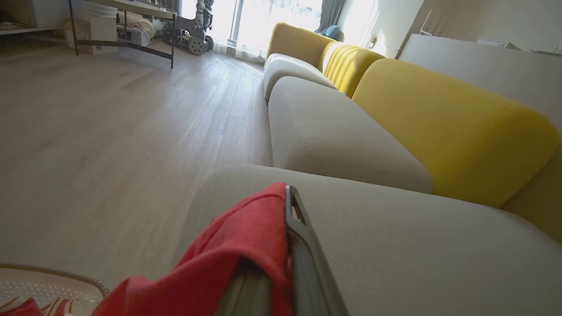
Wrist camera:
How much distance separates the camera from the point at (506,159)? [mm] Its depth is about 762 millimeters.
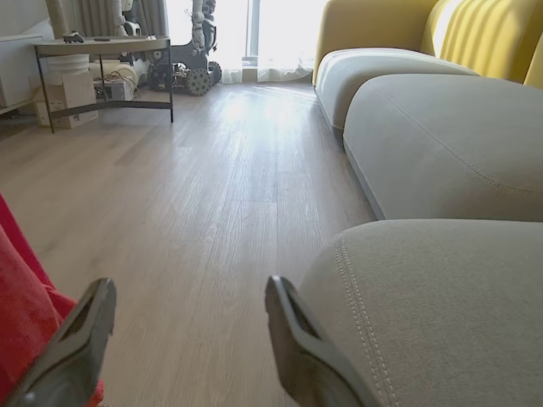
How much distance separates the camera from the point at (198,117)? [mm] Its depth is about 2681 millimeters.
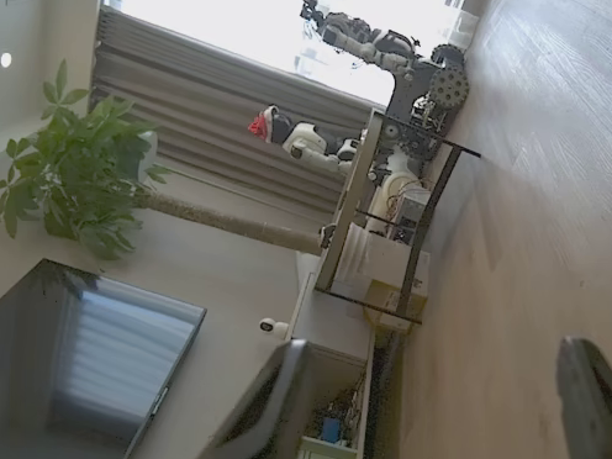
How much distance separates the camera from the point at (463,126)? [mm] Its depth is about 3206 millimeters.
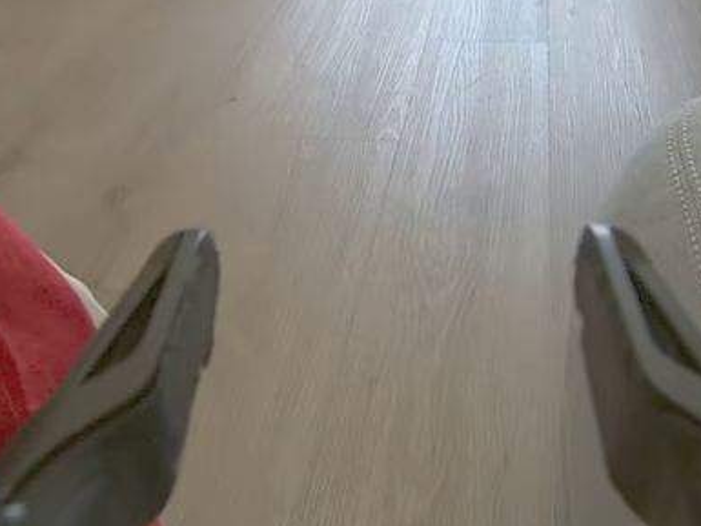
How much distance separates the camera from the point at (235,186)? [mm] Its depth is about 1076 millimeters.
